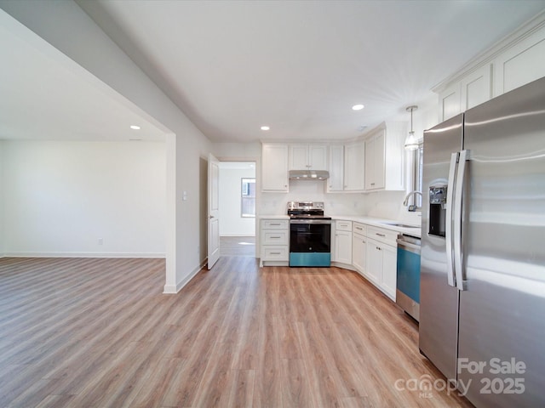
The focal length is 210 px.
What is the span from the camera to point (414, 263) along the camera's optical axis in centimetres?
212

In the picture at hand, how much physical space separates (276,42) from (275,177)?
9.12ft

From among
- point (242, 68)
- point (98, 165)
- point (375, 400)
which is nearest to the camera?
point (375, 400)

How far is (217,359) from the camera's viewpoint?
166 cm

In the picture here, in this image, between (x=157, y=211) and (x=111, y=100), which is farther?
(x=157, y=211)

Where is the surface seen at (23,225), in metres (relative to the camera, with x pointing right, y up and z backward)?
(-5.34, -0.47, -4.46)

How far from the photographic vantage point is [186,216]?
322 centimetres

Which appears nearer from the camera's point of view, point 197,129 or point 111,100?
point 111,100

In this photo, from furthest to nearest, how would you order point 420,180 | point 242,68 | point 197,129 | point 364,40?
point 197,129 > point 420,180 > point 242,68 > point 364,40

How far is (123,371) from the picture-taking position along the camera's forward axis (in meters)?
1.54

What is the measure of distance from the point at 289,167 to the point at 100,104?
122 inches

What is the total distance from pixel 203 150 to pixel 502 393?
440cm

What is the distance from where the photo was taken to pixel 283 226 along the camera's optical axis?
13.2 feet

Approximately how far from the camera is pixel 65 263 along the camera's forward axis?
405 cm

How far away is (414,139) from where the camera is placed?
2.65 meters

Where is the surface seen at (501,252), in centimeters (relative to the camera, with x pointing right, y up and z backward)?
(118, -25, -107)

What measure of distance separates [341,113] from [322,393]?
3.10 m

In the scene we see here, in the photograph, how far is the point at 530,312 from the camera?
0.96 meters

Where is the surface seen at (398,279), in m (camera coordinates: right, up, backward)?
(1.45, -0.87, -2.41)

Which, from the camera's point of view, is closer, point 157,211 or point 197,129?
point 197,129

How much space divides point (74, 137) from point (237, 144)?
320 centimetres

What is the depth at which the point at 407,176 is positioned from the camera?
3252mm

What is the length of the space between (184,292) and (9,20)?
2806 mm
